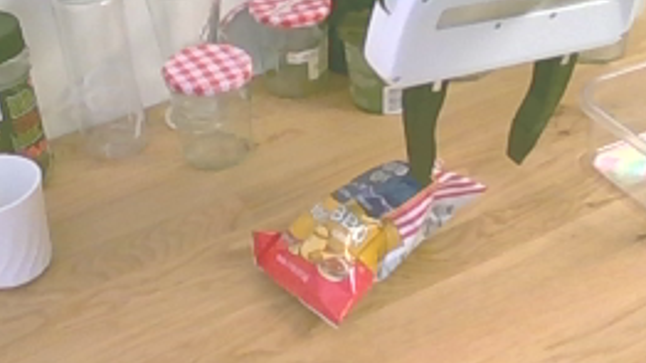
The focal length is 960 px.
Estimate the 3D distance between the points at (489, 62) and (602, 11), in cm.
9.0
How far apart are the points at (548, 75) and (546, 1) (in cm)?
6.8
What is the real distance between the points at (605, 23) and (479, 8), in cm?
11.2
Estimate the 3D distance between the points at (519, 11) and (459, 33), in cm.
4.6
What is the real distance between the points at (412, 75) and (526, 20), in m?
0.086
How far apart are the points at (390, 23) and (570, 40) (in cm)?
14.5
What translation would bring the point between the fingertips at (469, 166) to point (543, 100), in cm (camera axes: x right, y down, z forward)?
4.8, -4.7, -2.9
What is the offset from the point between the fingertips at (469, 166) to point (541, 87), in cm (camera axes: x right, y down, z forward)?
4.5, -5.5, -3.3
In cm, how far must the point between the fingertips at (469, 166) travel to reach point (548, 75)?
8.9
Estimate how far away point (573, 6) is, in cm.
63.8
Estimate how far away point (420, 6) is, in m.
0.581
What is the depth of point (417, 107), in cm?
65.9
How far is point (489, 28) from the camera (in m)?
0.617
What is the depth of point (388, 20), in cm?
59.5
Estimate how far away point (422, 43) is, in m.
0.601
